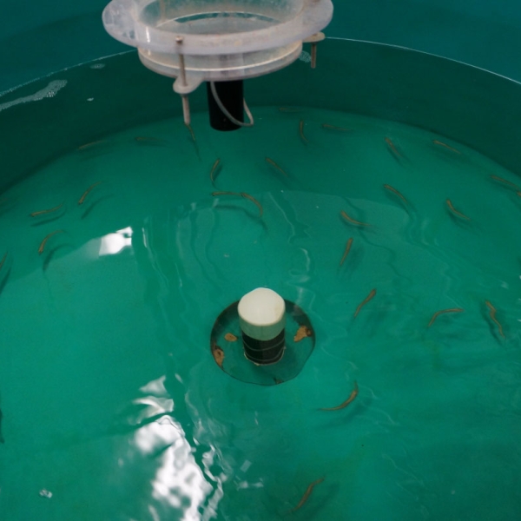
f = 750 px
Straight-line distance, the white cylindrical cap at [261, 314] to the central drain assembly at [262, 339]: 0.2 ft.
For the white cylindrical cap, the width is 0.3 ft.
The width across the central drain assembly works out to 0.7 ft.
